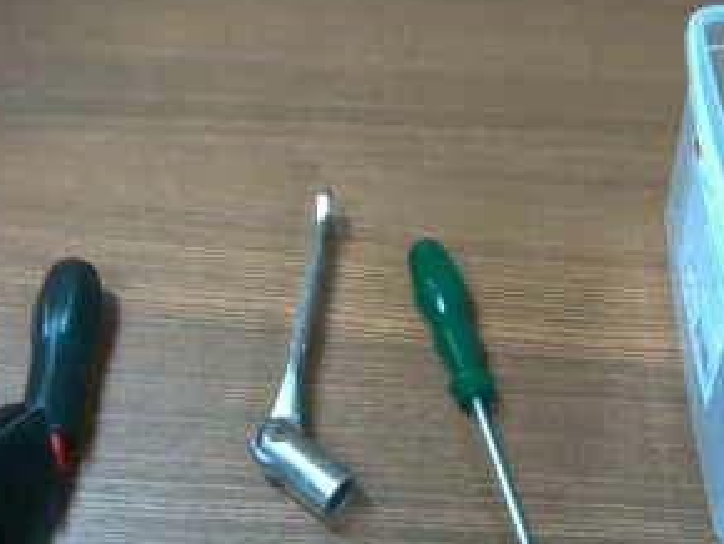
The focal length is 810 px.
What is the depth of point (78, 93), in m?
0.419
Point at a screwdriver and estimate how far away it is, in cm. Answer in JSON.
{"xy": [435, 278], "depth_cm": 31.1}
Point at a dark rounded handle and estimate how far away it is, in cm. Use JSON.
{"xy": [71, 303], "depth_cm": 28.2}
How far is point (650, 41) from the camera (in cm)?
49.0
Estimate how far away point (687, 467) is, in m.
0.266
